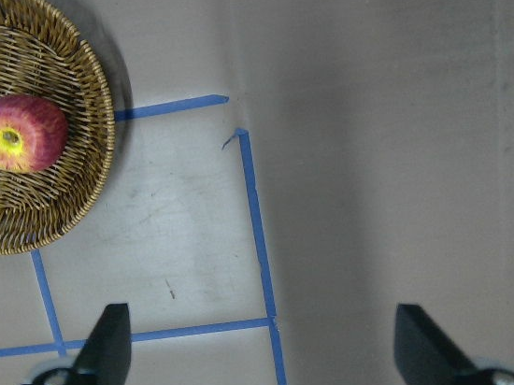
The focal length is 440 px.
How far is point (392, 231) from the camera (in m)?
0.43
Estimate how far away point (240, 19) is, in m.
0.39
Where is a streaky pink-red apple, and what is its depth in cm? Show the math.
Location: (22, 131)
Endpoints: (14, 171), (31, 95)
Span in the image = sqrt((31 - 14)^2 + (171 - 95)^2) = 78 px
Real span ≈ 6.5 cm
Distance = focal length * real span / span in the image = 440 * 6.5 / 78 = 36.7 cm
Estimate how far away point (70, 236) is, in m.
0.45
